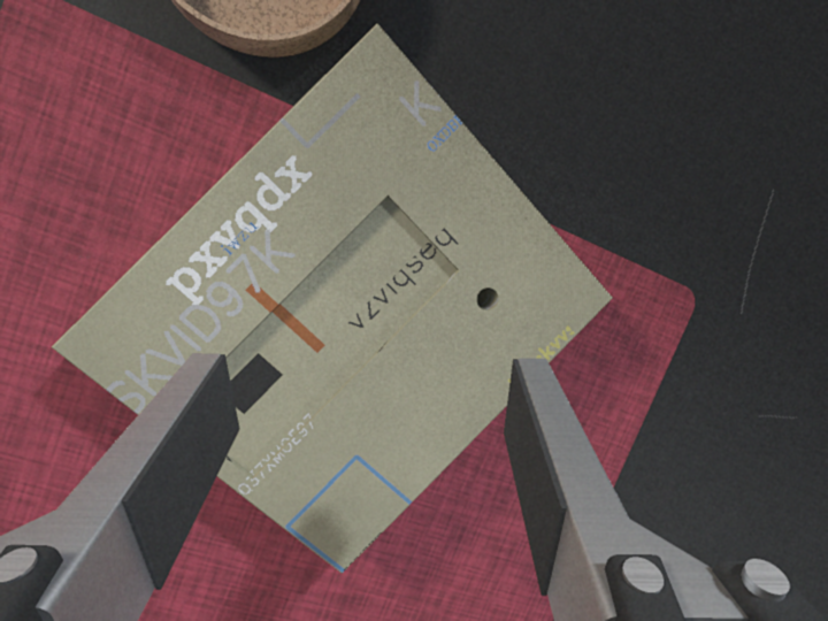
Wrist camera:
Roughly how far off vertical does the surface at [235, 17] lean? Roughly 90°.
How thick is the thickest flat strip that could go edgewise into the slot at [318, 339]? Roughly 3.5cm.
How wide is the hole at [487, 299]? Roughly 0.8cm.
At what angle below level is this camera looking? Roughly 77°.
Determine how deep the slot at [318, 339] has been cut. Roughly 0.3cm.
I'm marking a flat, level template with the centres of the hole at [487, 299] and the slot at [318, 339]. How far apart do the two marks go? Roughly 5.9cm.
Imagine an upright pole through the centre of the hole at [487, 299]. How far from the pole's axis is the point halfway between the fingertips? Roughly 4.8cm.
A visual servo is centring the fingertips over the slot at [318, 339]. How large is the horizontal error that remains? Roughly 1.3cm.
